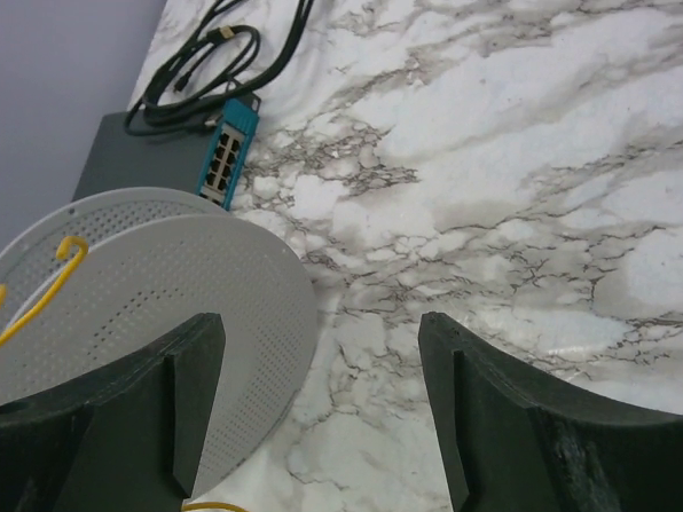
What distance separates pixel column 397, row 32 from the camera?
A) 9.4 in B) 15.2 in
B) 15.2 in

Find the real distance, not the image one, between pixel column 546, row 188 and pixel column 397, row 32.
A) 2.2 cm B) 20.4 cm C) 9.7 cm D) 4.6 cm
B) 20.4 cm

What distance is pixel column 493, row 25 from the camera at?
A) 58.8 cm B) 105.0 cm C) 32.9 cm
C) 32.9 cm

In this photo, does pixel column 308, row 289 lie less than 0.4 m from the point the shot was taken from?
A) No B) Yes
B) Yes

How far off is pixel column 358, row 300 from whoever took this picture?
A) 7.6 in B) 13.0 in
B) 13.0 in

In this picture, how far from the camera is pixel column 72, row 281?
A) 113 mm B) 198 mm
B) 198 mm

